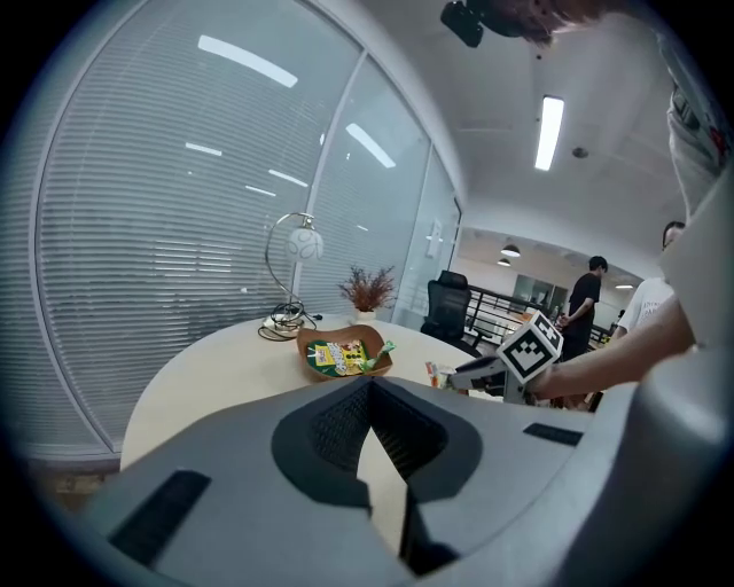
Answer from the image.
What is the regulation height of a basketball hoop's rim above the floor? The rim of a regulation basketball hoop is approximately 3.05 metres (10 feet) above the floor.
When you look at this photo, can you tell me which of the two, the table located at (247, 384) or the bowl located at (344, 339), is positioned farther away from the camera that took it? the bowl
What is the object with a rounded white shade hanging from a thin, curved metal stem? It is a table lamp.
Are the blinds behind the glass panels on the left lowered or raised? The blinds behind the glass panels are lowered.
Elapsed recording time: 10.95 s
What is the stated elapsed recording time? 10.95 s
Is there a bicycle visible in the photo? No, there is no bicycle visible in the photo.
